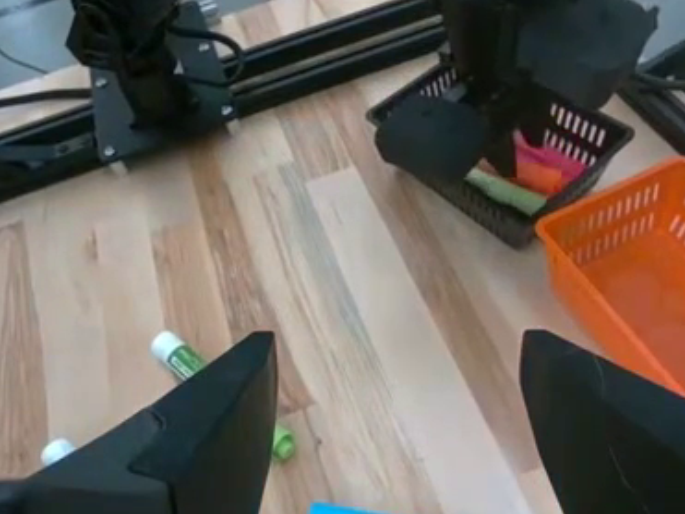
Can you tell me which is farther away, the surface at (606, 93) or the surface at (124, 32)? Reply in plain English. Answer: The surface at (124, 32), it's more distant.
Give me the range from the camera to the green-capped marker seen at (178, 352). Reply in plain English. Answer: 15.4 inches from the camera.
how far is it the green-capped marker seen at (178, 352) to the surface at (19, 180)
Reply in plain English. Answer: Roughly 9.9 inches.
The surface at (248, 17) to the surface at (606, 93), how far? Reply in plain English. Answer: I'd say 17.7 inches.
